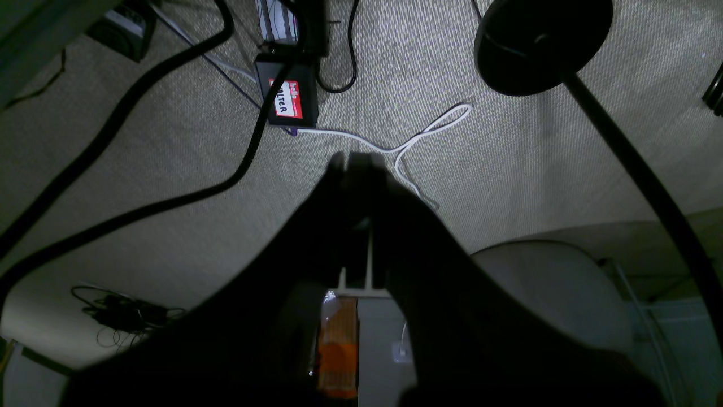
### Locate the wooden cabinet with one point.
Not in this picture

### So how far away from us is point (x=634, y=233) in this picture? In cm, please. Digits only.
105.9

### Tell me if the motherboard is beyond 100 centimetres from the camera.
Not in the image

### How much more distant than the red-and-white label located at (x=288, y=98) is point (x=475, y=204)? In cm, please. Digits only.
35.4

